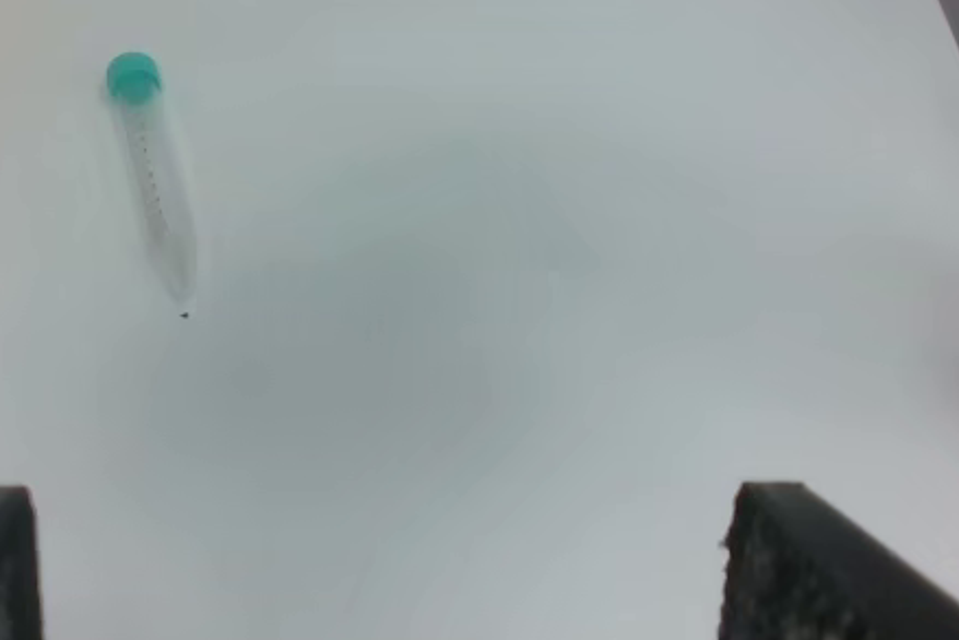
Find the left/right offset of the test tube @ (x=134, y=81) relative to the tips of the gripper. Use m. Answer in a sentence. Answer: The off-center distance of the test tube @ (x=134, y=81) from the gripper centerline is 0.074 m left.
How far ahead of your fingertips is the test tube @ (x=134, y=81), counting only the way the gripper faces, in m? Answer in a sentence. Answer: The axial distance from the jaws to the test tube @ (x=134, y=81) is 0.432 m.
